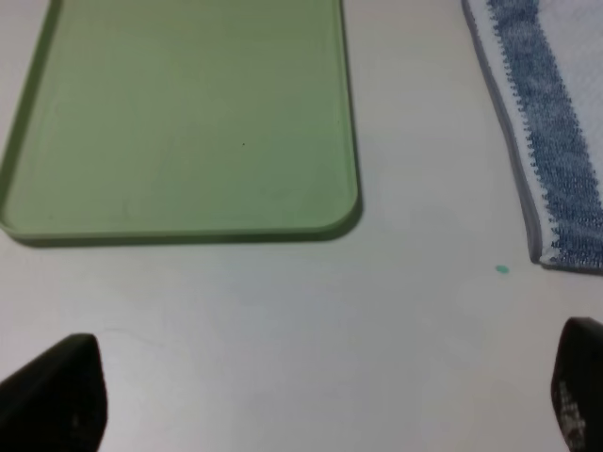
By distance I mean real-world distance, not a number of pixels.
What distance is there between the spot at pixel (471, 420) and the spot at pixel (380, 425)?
~5.6 cm

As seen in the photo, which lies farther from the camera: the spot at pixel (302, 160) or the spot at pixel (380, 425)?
the spot at pixel (302, 160)

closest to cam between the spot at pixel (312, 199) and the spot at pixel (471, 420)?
the spot at pixel (471, 420)

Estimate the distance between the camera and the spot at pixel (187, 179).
~45.4 cm

